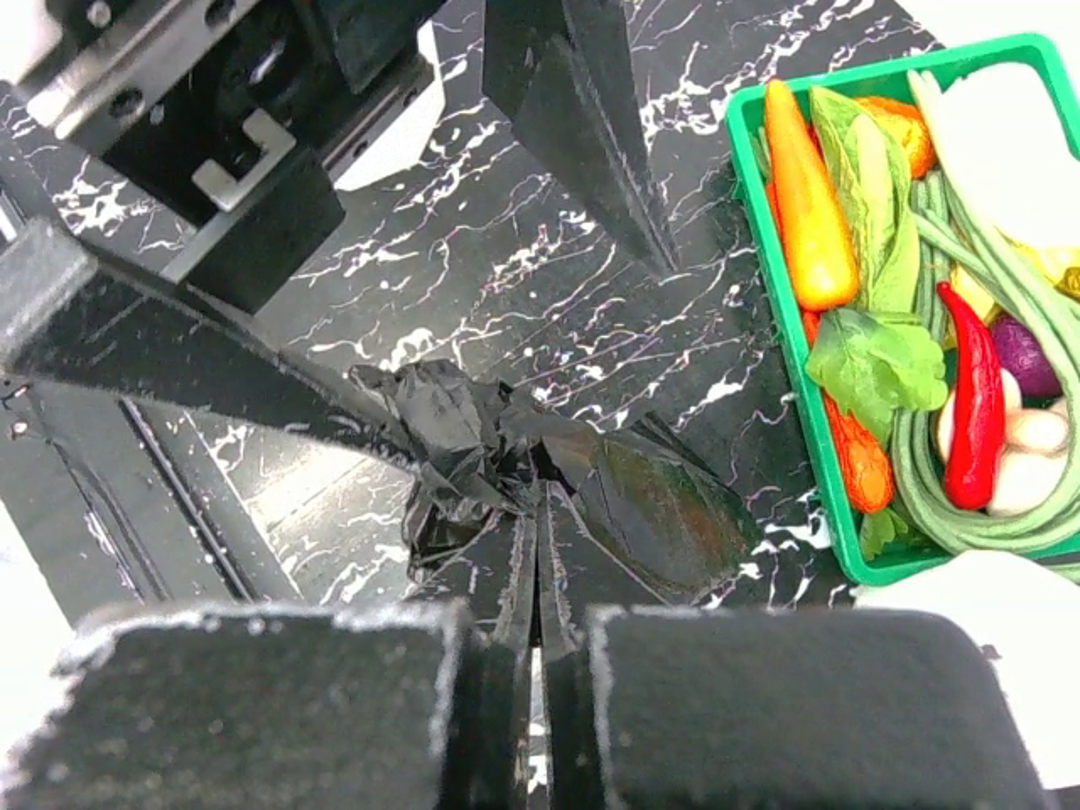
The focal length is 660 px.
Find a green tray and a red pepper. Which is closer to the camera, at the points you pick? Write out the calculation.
Green tray: pixel (886, 76), depth ≈ 49.4 cm
Red pepper: pixel (981, 392), depth ≈ 43.1 cm
Comparison: 43.1 < 49.4
Closer to the camera: red pepper
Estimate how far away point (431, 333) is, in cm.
54.4
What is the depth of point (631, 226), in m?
0.18
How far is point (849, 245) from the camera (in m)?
0.46
